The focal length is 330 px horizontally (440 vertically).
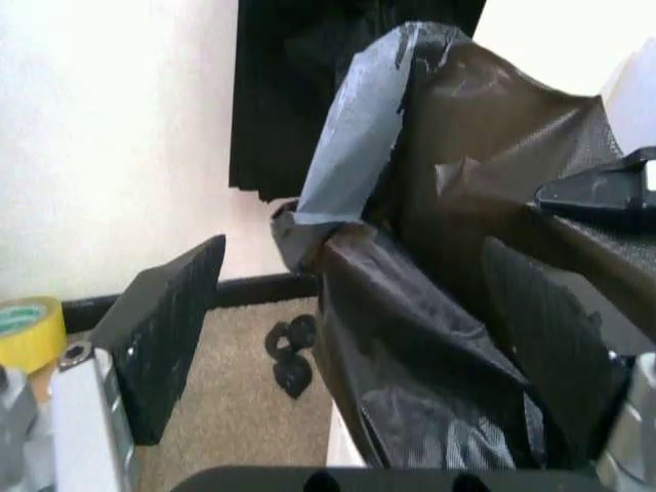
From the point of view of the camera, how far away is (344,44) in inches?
15.66

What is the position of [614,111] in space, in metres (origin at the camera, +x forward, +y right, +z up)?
(0.668, 0.582, 0.211)

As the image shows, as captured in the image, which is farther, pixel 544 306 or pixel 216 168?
pixel 216 168

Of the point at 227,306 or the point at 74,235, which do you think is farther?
the point at 227,306

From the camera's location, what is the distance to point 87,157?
43.8cm

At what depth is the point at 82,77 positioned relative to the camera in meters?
0.394

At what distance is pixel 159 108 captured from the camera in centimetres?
43.6

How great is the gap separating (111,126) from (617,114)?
2.950 ft

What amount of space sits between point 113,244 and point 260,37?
340 mm

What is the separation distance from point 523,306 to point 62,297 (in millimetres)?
650

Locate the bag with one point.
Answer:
(420,298)

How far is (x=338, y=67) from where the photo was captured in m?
0.409

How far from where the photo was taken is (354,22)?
0.389m

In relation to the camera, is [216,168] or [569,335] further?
[216,168]

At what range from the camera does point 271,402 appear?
1.788ft

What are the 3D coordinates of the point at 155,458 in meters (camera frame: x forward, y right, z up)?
(0.461, -0.243, -0.221)

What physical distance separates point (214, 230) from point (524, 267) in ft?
1.673

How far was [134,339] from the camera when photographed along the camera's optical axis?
7.4 centimetres
